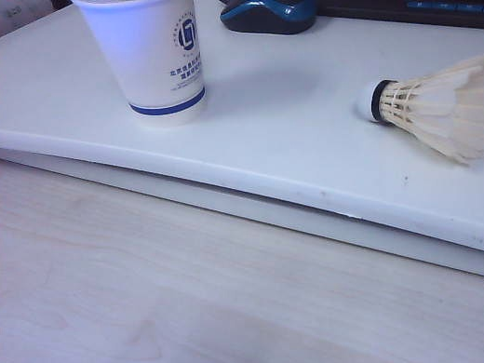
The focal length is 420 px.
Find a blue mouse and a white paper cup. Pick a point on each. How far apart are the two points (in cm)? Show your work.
Blue mouse: pixel (245, 16), depth ~ 41.0 cm
White paper cup: pixel (147, 41), depth ~ 25.4 cm
Gap in the image plane ~ 9.9 cm
Depth gap = 41.0 - 25.4 = 15.6 cm
Distance = sqrt(gap in the image plane**2 + depth gap**2) = sqrt(9.9**2 + 15.6**2) = 18.5 cm
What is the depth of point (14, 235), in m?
0.325
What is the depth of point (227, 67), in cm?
36.7
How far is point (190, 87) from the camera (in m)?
0.291
